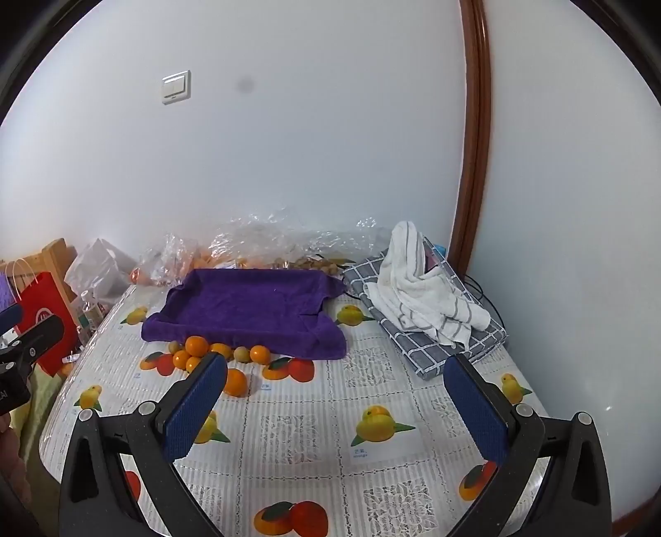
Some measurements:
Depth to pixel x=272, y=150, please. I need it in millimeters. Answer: About 558 millimeters from the camera.
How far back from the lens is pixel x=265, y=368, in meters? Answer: It's about 0.382 meters away.
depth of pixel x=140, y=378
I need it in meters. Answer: Maybe 0.323 meters.
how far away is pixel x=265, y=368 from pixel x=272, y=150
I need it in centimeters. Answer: About 50.0 centimeters, straight-line.
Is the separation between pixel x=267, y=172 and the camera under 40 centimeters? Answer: No
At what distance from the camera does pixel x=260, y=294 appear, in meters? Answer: Around 0.546 meters.
